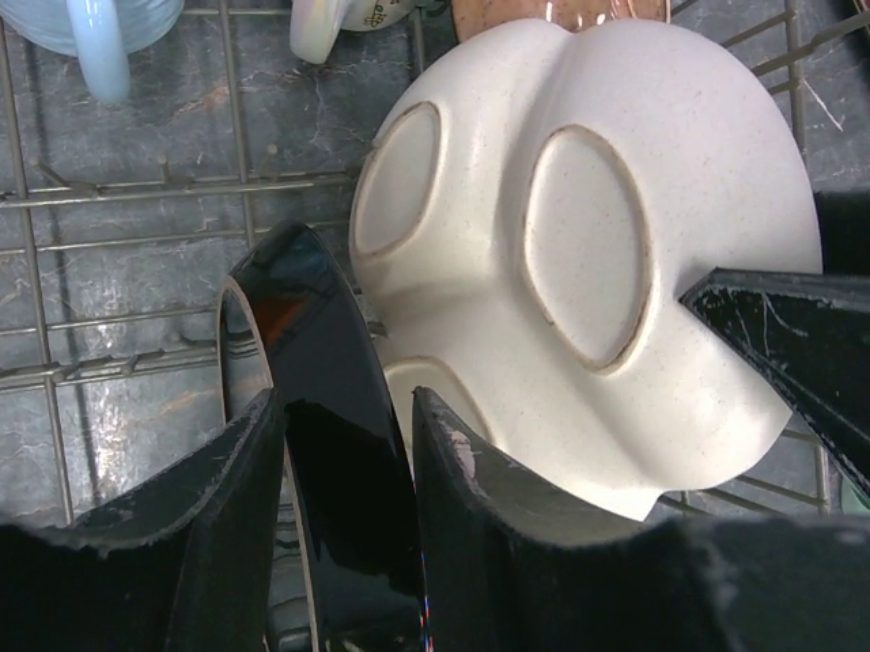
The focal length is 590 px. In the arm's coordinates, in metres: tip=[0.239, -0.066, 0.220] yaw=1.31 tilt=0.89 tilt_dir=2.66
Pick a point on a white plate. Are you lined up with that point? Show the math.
White plate: at (583, 173)
Going straight down, the gripper lands at: (347, 400)
Gap right in the image ≈ 0.073 m
Gap up in the image ≈ 0.062 m
Image right, in the arm's axes = (cos(yaw), sin(yaw)) = (cos(1.31), sin(1.31)) = (0.258, 0.966)
Image up, in the arm's axes = (-sin(yaw), cos(yaw)) = (-0.966, 0.258)
Move = gap right × image right + gap up × image up = 0.073 × (0.258, 0.966) + 0.062 × (-0.966, 0.258) = (-0.041, 0.087) m
New position = tip + move = (0.239, -0.066) + (-0.041, 0.087) = (0.198, 0.021) m
Length of the move = √((-0.041)² + 0.087²) = 0.096 m
Lined up (within 0.02 m)? 0.096 ≥ 0.02, so no
